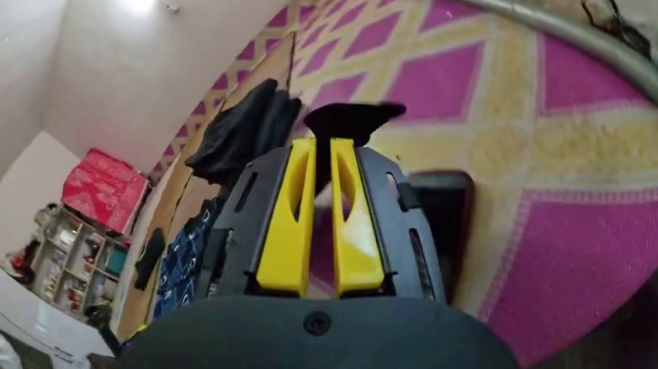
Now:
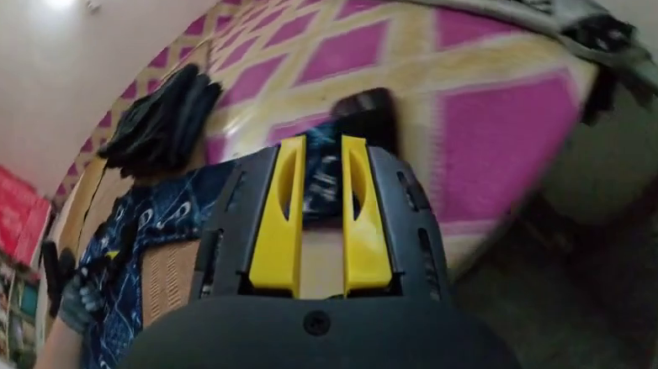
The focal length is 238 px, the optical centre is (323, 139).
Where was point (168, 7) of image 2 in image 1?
[249, 1]
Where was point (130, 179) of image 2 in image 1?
[217, 186]
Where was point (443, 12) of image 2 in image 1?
[551, 43]
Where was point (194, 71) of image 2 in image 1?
[273, 87]
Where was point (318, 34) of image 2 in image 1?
[401, 51]
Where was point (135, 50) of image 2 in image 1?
[222, 45]
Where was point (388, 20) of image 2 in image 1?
[482, 43]
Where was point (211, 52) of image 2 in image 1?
[295, 48]
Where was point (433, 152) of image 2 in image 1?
[498, 278]
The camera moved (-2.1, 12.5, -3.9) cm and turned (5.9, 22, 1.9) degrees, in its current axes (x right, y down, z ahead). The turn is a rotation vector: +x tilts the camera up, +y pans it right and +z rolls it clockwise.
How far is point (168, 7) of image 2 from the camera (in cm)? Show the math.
Same point in image 1: (249, 1)
Lens distortion: too large to triangulate
Estimated depth ≈ 148.7 cm
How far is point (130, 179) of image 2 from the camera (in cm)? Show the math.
Same point in image 1: (217, 186)
Lens distortion: too large to triangulate
Estimated depth ≈ 64.9 cm
